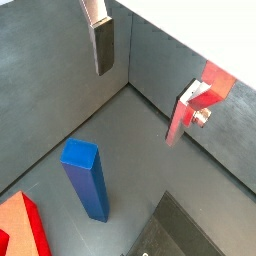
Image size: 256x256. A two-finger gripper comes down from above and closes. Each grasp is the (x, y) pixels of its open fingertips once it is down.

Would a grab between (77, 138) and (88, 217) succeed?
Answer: Yes

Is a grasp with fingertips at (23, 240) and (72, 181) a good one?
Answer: No

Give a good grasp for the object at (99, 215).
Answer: [[72, 208], [97, 141]]

